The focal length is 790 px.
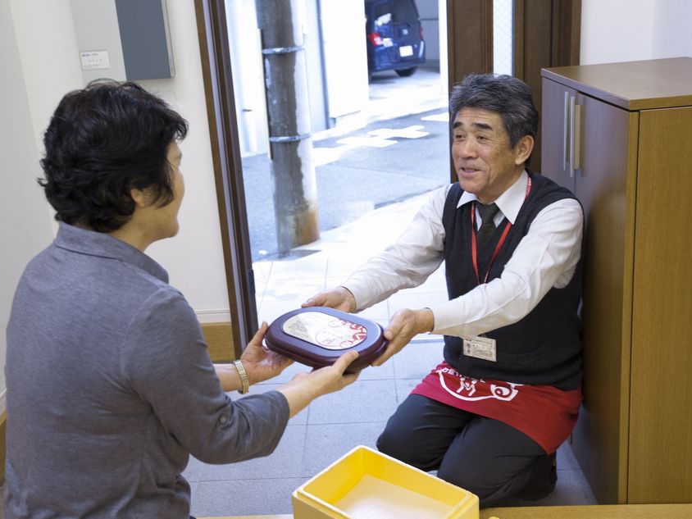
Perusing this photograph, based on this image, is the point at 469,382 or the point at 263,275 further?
the point at 263,275

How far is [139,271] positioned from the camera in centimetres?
123

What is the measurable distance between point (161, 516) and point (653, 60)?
2047 mm

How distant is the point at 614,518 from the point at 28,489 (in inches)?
51.0

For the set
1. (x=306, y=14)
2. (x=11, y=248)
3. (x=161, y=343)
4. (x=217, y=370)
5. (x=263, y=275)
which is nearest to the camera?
(x=161, y=343)

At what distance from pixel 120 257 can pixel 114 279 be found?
0.17 feet

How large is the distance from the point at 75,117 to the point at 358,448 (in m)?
1.02

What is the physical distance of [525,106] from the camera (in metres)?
2.00

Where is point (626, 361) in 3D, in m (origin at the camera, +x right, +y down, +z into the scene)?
(0.65, 0.24, 1.83)

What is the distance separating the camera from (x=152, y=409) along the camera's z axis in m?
1.24

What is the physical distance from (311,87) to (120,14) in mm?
5003

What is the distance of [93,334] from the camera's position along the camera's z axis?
3.83ft

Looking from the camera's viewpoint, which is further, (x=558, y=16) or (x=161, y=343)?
(x=558, y=16)

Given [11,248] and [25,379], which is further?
[11,248]

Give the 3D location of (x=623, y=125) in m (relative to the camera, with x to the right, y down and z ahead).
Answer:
(0.60, -0.29, 1.70)

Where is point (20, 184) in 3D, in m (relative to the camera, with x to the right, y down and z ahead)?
(-1.20, -0.28, 2.91)

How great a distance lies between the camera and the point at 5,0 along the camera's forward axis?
2913 millimetres

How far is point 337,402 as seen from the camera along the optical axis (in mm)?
2959

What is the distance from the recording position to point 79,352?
46.3 inches

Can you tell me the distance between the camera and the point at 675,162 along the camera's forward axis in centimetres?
167

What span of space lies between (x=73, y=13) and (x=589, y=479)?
7.79 feet

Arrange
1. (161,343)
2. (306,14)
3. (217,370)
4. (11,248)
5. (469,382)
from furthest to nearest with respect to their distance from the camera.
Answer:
(306,14), (11,248), (469,382), (217,370), (161,343)

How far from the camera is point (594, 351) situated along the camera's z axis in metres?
2.07
